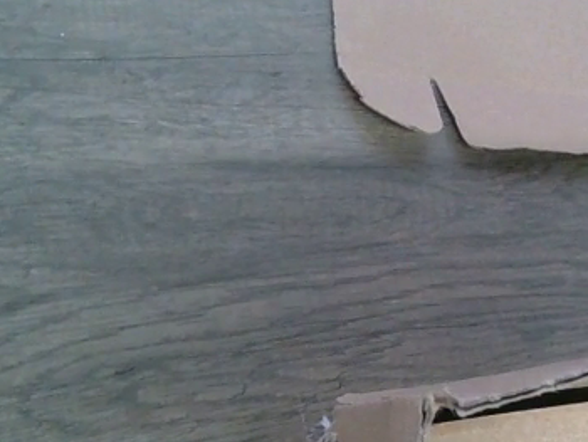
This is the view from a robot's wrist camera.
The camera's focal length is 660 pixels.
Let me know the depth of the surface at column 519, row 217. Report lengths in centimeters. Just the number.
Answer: 37
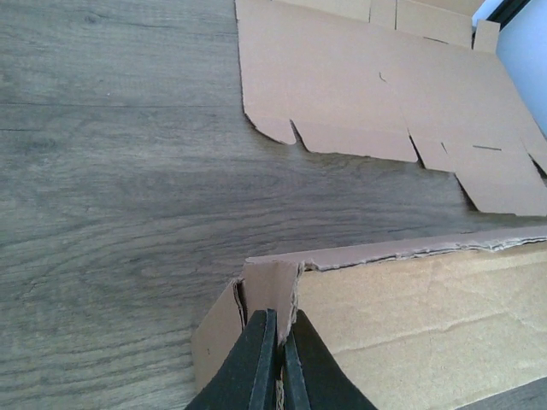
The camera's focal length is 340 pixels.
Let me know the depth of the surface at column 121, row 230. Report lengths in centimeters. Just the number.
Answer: 30
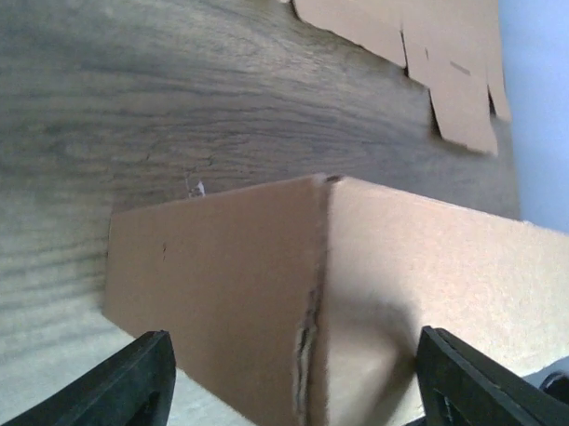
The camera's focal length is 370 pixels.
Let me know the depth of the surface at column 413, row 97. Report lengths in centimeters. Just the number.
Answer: 45
